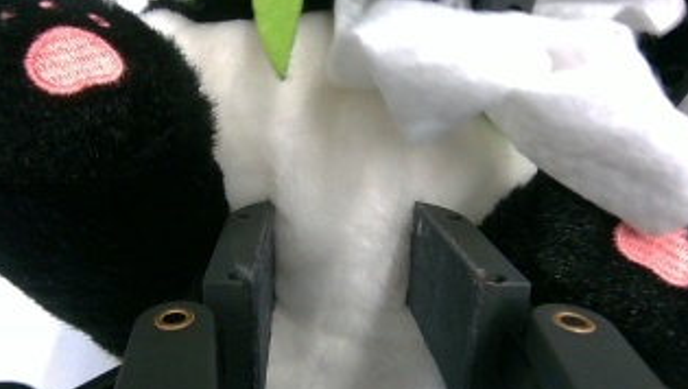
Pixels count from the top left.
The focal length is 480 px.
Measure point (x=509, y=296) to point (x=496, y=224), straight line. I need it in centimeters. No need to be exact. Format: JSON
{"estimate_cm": 3}
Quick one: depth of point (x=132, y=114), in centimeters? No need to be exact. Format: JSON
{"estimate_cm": 8}
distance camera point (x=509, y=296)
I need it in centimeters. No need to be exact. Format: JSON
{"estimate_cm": 7}
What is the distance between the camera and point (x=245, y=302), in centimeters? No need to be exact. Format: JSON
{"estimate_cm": 7}
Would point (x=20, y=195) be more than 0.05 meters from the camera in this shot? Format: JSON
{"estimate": true}
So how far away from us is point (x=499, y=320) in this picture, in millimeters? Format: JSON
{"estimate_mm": 69}
